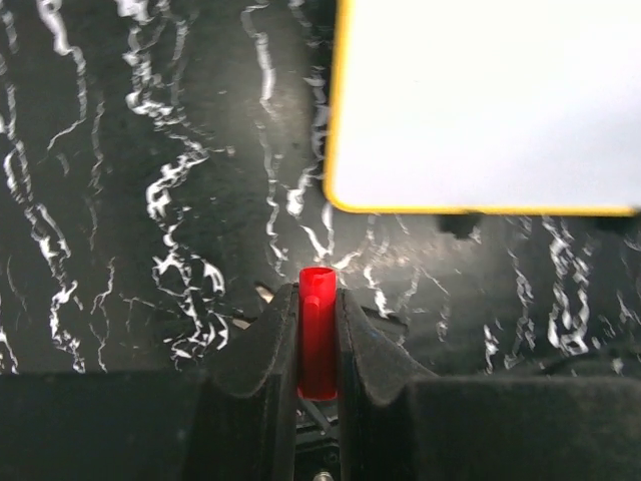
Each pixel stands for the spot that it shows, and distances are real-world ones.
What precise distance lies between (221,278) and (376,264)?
12.8cm

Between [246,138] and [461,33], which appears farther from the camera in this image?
[246,138]

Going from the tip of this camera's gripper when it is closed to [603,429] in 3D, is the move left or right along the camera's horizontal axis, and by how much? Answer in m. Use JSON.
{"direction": "right", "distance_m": 0.022}

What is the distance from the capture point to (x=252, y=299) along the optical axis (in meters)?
0.36

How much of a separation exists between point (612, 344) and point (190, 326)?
39.5cm

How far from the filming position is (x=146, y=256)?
0.34 m

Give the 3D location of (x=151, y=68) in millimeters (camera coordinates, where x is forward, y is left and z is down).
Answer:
(319, 125, -127)

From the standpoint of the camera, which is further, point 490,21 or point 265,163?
point 265,163

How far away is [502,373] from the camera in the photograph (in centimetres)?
40.0

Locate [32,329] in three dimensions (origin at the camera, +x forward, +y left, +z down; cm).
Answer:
(33.6, 22.5, 6.9)

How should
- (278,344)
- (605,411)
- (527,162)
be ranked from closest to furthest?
(605,411) < (278,344) < (527,162)

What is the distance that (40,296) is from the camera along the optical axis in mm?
333

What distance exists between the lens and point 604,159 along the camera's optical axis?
321mm

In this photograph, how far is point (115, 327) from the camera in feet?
1.13

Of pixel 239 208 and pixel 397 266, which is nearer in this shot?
pixel 239 208

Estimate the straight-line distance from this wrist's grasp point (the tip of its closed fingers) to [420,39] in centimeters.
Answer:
18.0

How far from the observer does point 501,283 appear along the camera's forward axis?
0.39 m

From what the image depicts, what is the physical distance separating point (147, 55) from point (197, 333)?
0.710 feet

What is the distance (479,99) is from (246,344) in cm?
24.8

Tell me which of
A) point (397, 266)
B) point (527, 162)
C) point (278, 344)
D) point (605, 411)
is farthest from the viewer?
point (397, 266)

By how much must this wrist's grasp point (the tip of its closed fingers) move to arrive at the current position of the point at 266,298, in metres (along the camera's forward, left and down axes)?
(0.204, 0.042, 0.028)

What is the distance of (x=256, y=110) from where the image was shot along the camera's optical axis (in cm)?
33.4

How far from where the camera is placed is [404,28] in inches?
9.69

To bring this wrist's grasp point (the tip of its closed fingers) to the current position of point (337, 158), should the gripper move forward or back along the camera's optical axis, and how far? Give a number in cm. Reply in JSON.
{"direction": "forward", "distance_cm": 15.3}

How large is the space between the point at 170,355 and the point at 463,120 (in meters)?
0.29

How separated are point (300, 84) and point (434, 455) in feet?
1.10

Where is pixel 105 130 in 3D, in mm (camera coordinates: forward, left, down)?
(321, 160, -81)
